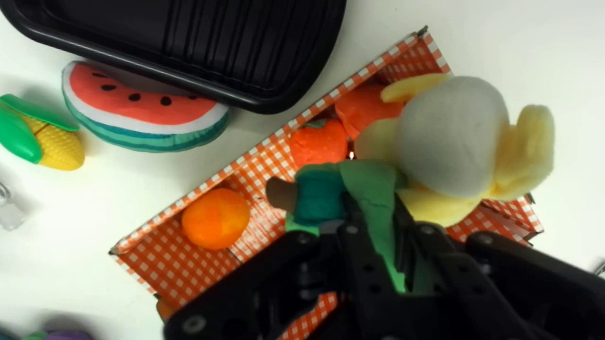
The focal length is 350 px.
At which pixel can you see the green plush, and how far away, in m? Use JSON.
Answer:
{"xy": [371, 187], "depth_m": 0.158}

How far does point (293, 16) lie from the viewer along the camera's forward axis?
0.932ft

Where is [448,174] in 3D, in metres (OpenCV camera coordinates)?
(0.062, 0.001, 0.149)

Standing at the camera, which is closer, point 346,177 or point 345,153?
point 346,177

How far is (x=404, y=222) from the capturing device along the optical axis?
0.136 meters

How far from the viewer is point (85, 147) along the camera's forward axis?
321 mm

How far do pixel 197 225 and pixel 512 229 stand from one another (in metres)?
0.253

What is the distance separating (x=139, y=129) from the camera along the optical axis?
0.263 meters

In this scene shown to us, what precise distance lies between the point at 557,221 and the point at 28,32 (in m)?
0.512

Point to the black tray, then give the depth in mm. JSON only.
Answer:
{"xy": [203, 42], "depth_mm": 289}

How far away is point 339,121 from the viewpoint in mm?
283

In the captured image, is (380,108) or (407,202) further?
(380,108)

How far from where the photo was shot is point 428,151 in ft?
0.501

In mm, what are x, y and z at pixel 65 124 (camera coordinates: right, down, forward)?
(-205, -40, 298)

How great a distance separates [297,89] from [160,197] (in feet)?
0.574

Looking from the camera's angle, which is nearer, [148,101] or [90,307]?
[148,101]

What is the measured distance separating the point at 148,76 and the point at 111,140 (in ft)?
0.192

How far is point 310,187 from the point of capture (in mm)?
168

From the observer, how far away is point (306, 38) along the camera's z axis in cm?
28.7

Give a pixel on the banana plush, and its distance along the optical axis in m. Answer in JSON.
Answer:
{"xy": [453, 137], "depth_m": 0.146}
